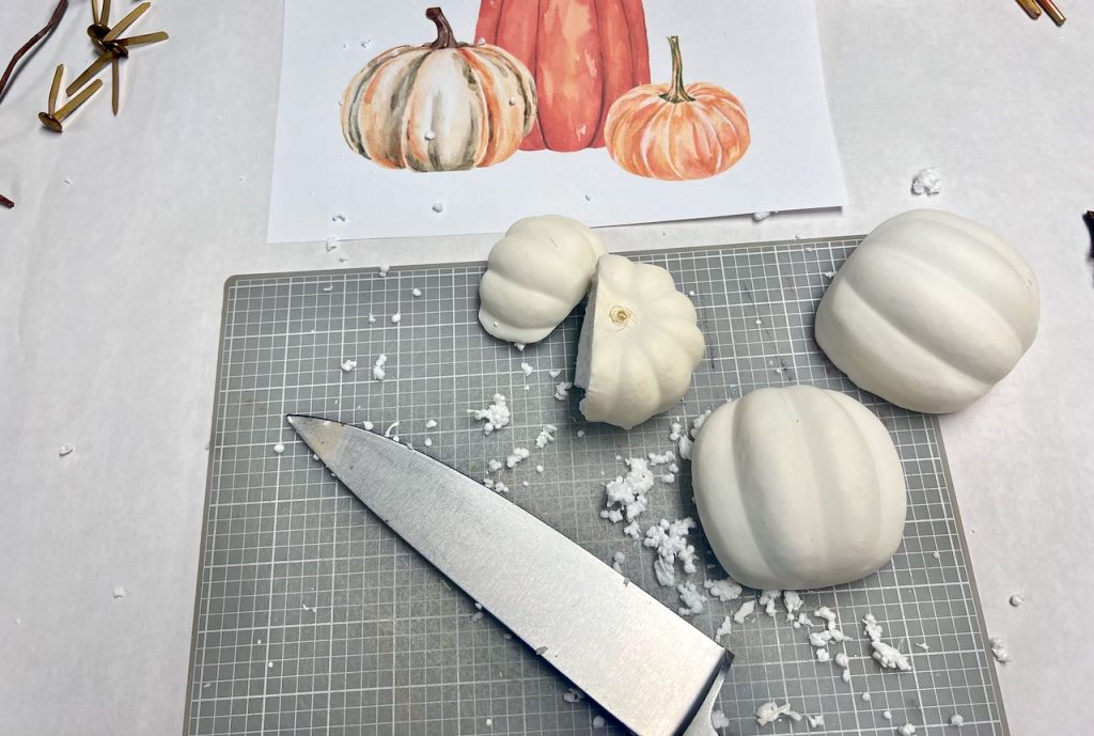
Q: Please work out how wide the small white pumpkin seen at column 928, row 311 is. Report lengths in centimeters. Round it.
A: Just about 9 centimeters.
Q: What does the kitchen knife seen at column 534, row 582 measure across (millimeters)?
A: Somewhere near 42 millimeters.
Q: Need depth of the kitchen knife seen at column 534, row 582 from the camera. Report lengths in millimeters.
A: About 309 millimeters from the camera.
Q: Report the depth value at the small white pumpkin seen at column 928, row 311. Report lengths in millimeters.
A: It's 309 millimeters away.
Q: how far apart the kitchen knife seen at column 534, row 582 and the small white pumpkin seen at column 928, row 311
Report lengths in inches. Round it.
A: My estimate is 7 inches.
